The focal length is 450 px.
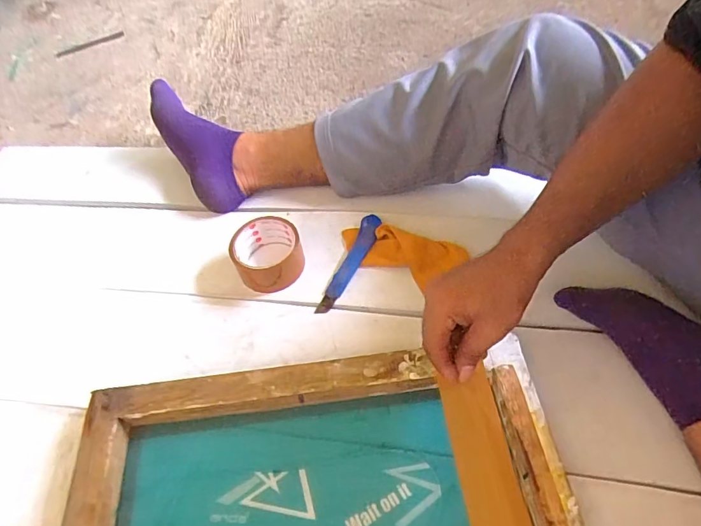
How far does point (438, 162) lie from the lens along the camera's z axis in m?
0.60

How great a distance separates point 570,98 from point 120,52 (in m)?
0.89

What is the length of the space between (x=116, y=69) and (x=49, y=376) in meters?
0.67

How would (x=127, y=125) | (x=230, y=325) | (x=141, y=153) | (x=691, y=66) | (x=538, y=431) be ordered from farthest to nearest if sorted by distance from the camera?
(x=127, y=125) > (x=141, y=153) > (x=230, y=325) > (x=538, y=431) > (x=691, y=66)

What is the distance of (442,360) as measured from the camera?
16.57 inches

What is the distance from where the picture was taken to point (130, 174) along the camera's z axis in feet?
2.37

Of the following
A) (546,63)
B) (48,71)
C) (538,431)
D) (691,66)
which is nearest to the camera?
(691,66)

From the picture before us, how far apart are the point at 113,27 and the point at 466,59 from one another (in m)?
0.88

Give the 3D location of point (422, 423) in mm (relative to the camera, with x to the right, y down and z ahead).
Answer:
(76, 169, 479)

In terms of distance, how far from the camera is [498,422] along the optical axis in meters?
0.47

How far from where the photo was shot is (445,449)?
0.46m

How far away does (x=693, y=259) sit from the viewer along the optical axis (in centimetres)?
46.5

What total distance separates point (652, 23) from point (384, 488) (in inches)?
38.04

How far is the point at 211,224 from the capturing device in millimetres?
659

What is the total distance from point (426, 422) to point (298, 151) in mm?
388

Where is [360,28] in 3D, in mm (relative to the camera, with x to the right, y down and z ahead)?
(21, -485, 942)

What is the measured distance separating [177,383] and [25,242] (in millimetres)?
371

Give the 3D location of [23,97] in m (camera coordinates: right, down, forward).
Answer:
(-0.643, -0.327, 0.895)

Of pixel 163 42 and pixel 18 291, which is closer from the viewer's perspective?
pixel 18 291

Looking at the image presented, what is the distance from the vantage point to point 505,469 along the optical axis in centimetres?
45.1

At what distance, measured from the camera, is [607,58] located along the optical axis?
18.71 inches

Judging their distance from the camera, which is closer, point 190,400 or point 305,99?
point 190,400

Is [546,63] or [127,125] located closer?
[546,63]
